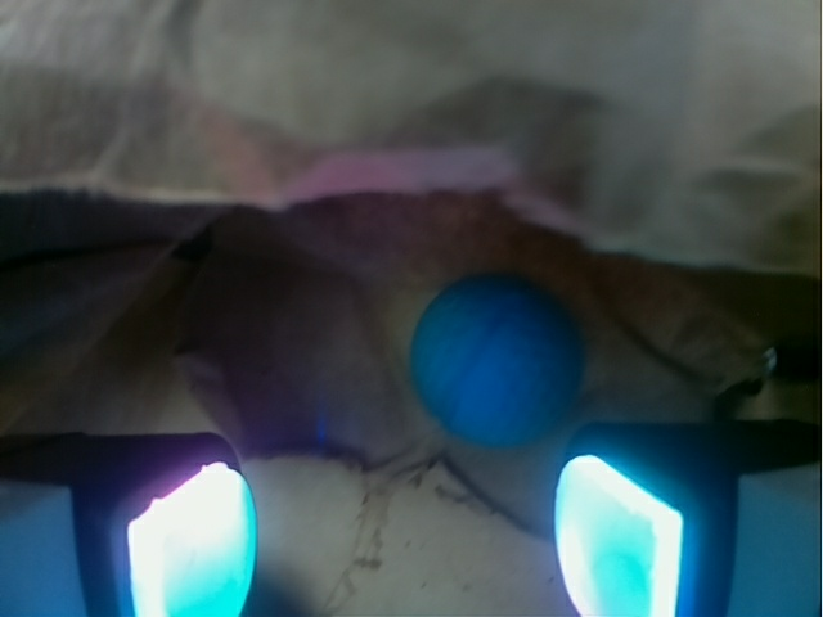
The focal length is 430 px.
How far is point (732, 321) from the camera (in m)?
0.102
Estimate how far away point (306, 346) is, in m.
0.115
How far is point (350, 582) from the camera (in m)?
0.107
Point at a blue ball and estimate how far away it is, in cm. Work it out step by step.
Position in the image: (499, 359)
Edges: (438, 418), (555, 300)
Span in pixels = √((555 - 438)² + (418 - 300)²) = 166 px
Real span ≈ 3.7 cm
Distance from the camera = focal length · real span / span in pixels = 430 · 3.7 / 166 = 9.6 cm
